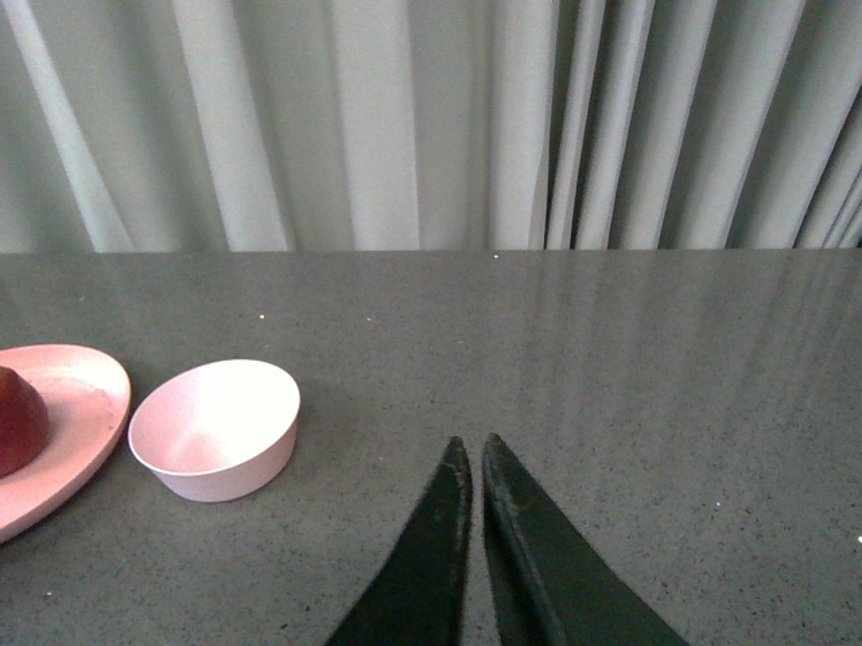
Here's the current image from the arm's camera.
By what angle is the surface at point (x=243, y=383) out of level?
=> 63 deg
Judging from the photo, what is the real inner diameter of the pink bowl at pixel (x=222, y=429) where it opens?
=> 11.5 cm
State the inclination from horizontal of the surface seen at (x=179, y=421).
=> 55 deg
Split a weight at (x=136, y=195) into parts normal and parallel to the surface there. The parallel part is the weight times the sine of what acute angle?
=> 88 deg
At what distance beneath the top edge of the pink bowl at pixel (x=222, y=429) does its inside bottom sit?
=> 3.8 cm
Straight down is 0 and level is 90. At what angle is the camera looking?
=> 58 deg
